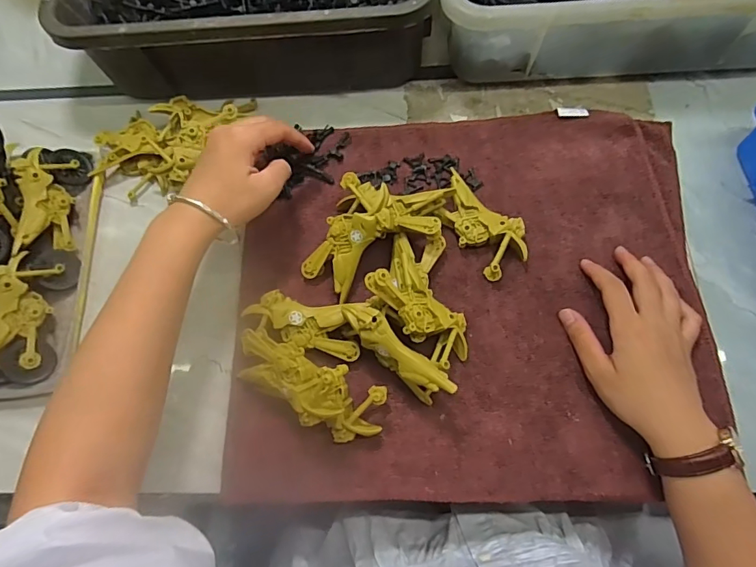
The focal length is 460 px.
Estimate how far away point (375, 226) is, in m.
0.372
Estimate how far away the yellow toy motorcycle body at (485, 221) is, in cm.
40.9
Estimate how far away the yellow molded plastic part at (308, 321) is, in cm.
38.0
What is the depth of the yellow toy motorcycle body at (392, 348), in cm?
36.3
